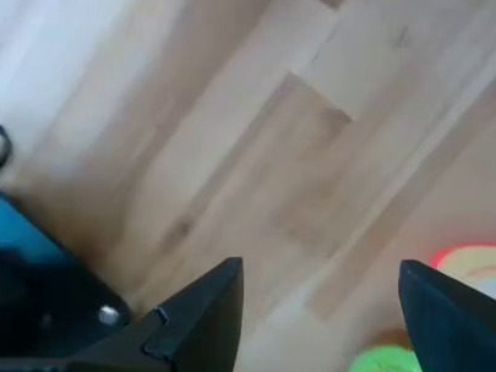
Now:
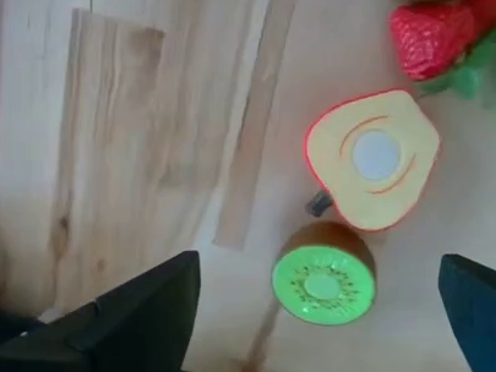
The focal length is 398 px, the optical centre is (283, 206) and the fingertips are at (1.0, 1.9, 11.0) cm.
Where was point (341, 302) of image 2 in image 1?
out of view
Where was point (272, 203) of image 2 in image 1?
[368, 297]
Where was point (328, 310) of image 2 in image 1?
out of view
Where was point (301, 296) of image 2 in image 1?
out of view
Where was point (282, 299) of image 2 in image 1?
out of view
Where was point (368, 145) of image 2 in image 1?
[486, 285]
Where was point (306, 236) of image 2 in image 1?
[400, 339]
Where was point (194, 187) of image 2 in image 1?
[312, 249]
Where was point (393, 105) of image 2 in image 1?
out of view
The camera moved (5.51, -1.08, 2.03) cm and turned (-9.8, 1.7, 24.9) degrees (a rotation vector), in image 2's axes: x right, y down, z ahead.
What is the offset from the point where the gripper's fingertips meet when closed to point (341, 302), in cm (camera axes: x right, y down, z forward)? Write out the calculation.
Match in image 1: out of view, so can't triangulate
Depth ≈ 18.2 cm
Right of the camera = (x - centre x) · depth / focal length = (341 - 283) · 18.2 / 398 = 2.7 cm
Down from the camera = (y - centre y) · depth / focal length = (302 - 206) · 18.2 / 398 = 4.4 cm
Offset = (right, down, depth) - fingertips = (2.7, 4.4, 18.2) - (1.0, 1.9, 11.0) = (1.7, 2.5, 7.2) cm
Between the fingers? no
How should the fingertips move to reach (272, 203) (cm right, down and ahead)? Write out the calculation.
Match in image 1: (368, 297)
Lens distortion: small
With the camera's turn undone = (368, 297) rotated by (9.8, -1.7, -24.9) degrees = (370, 189)
Parallax in x = 370 - 272 = 98 px
Pixels from centre = 370 - 283 = 87 px
Depth = (focal length · move right - pixels from centre · move ahead) / parallax = (398 · 5.51 - 87 · 2.03) / 98 = (2192.98 - 176.61) / 98 = 2016.37 / 98 = 20.6 cm
Right of the camera = (x - centre x) · depth / focal length = (272 - 283) · 20.6 / 398 = -0.6 cm
Down from the camera = (y - centre y) · depth / focal length = (203 - 206) · 20.6 / 398 = -0.2 cm
Offset = (right, down, depth) - fingertips = (-0.6, -0.2, 20.6) - (1.0, 1.9, 11.0) = (-1.6, -2.1, 9.6) cm
Between the fingers? no
